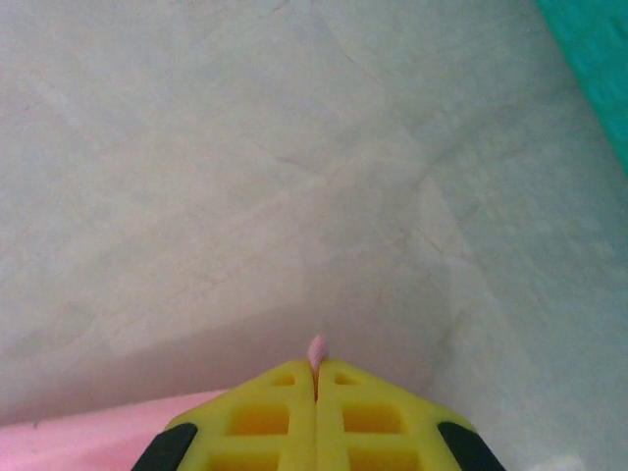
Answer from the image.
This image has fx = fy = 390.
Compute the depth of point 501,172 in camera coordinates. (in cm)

Approx. 13.0 cm

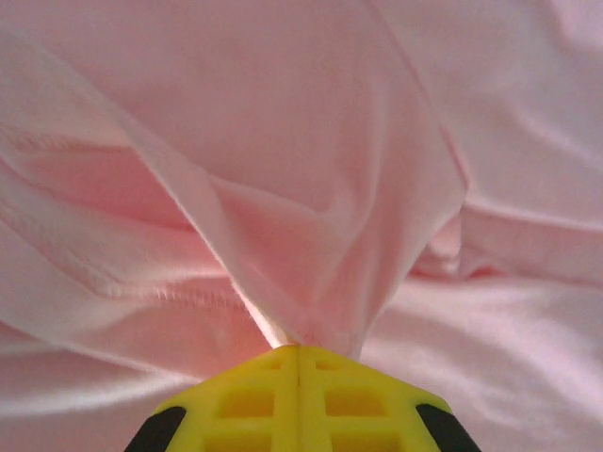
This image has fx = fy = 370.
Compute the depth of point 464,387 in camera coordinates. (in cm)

Approx. 14.6 cm

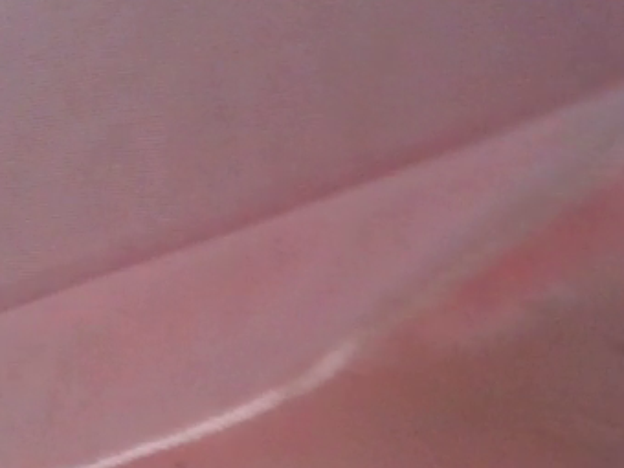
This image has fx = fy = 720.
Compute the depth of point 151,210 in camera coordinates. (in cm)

Approx. 11.8 cm

